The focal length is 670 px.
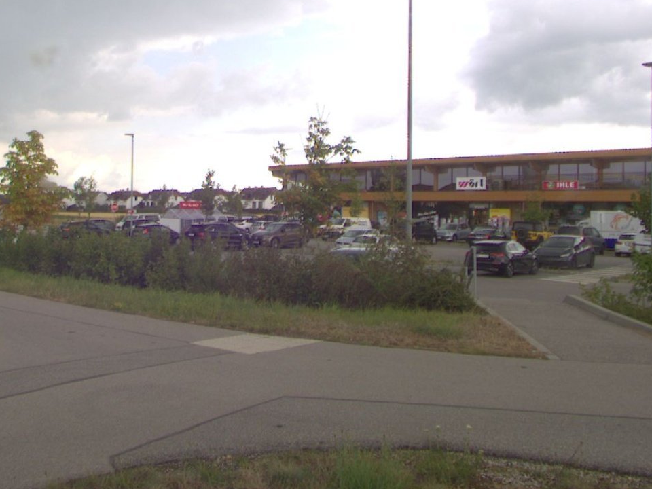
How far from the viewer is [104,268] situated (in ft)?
47.7

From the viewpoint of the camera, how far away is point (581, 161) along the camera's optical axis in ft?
236

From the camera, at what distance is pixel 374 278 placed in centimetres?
1209

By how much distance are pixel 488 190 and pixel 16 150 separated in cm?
6055

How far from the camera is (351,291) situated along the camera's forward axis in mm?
11453

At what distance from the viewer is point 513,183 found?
7595 cm

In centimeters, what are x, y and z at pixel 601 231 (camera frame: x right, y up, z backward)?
(1900, 105, -5149)

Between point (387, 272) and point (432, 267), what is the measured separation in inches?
31.7

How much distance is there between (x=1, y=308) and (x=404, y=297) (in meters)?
6.26

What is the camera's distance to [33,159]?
74.4ft

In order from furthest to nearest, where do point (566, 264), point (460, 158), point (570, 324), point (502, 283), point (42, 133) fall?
1. point (460, 158)
2. point (566, 264)
3. point (502, 283)
4. point (42, 133)
5. point (570, 324)

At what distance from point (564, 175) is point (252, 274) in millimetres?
65869

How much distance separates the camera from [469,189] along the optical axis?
69.7 m

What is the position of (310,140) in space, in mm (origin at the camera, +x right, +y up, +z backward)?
(-379, 2310, -15525)

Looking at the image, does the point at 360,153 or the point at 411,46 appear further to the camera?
the point at 411,46

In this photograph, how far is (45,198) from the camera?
74.1 feet

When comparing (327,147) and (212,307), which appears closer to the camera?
(212,307)

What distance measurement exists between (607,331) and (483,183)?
2383 inches

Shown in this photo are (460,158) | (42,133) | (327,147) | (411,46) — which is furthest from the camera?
(460,158)

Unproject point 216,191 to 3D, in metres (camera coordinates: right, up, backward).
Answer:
(-7.59, 3.57, -45.95)

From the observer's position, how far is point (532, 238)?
4730cm

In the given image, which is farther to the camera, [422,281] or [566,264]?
[566,264]

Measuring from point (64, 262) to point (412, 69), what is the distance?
1025cm
